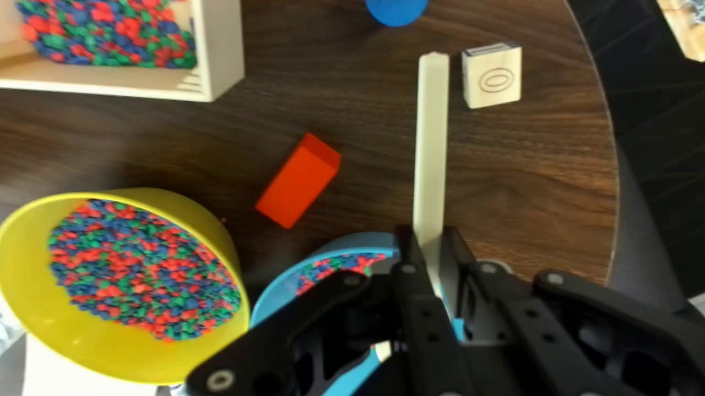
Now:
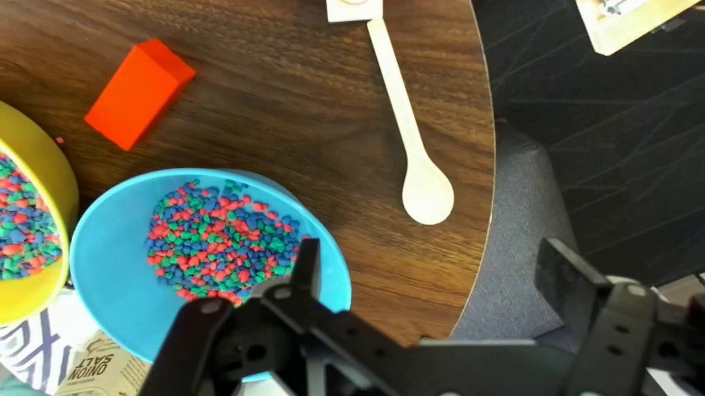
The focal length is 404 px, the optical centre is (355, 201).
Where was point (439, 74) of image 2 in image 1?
[563, 133]
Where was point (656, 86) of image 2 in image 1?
out of view
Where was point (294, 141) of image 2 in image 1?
hidden
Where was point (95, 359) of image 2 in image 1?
out of view
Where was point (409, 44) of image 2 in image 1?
[534, 110]
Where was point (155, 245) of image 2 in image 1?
hidden
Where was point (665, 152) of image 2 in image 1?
out of view
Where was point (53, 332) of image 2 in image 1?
hidden
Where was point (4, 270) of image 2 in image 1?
[182, 332]
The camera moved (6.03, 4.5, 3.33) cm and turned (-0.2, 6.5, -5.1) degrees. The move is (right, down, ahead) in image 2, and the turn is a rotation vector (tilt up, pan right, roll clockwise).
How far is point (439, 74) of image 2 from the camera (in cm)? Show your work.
Match in image 1: (563, 133)
Lens distortion: small
Corrected for the turn = (563, 133) rotated by (0.2, -6.5, 5.1) degrees = (513, 151)
Shift in y = 151 - 74 = 77 px
Pixels from centre = 151 - 201 = -50 px
Depth = (focal length * move down - pixels from centre * move ahead) / shift = (404 * 4.5 - (-50) * 3.33) / 77 = (1818 - (-166.5)) / 77 = 1984.5 / 77 = 25.8 cm
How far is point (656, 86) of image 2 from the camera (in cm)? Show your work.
Match in image 1: out of view, so can't triangulate
Estimated depth ≈ 124.9 cm
